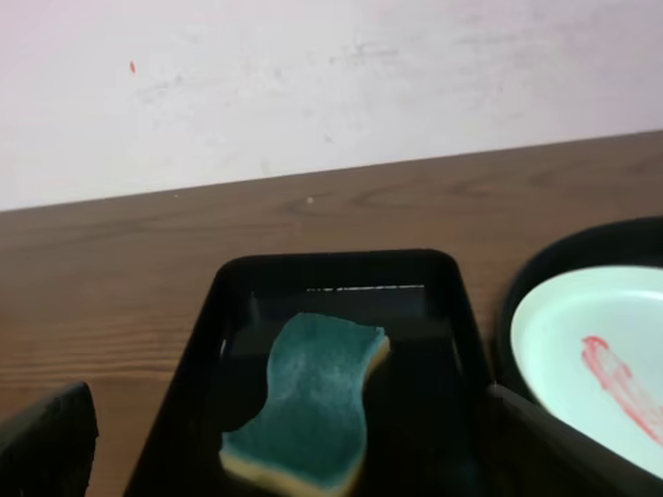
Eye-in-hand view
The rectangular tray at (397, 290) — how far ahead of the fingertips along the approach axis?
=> 0.245m.
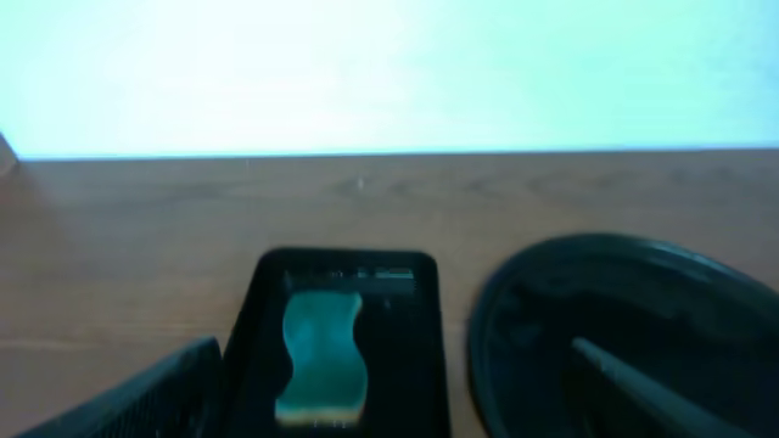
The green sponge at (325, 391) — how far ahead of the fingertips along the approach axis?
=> 0.154m.
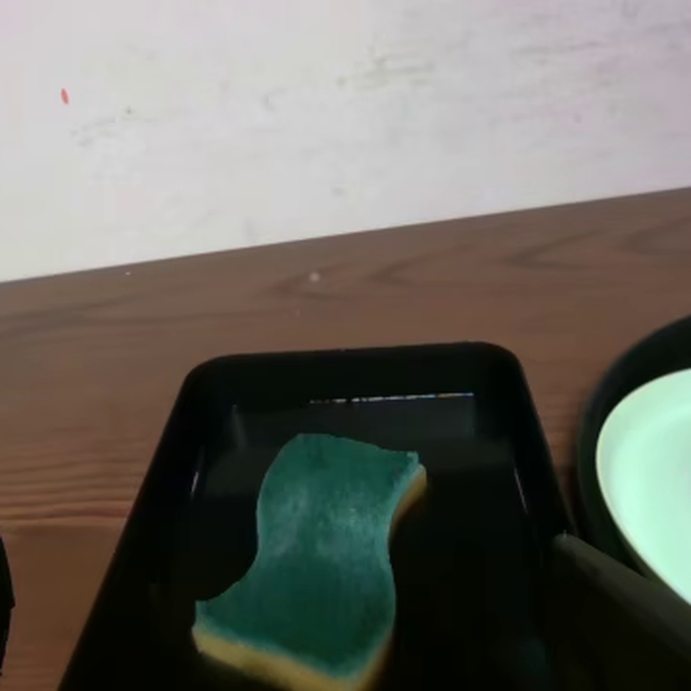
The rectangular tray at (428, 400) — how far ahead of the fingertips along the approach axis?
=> 0.246m.
